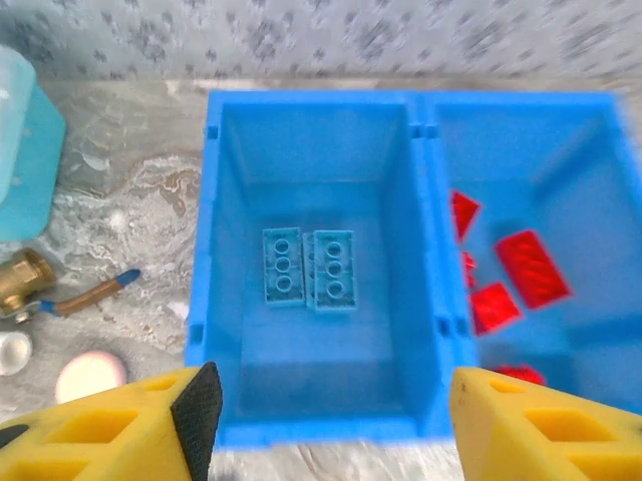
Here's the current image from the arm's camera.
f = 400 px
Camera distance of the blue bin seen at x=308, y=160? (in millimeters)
345mm.
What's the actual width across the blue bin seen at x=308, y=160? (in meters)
0.152m.
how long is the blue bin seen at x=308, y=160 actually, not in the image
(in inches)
9.4in.
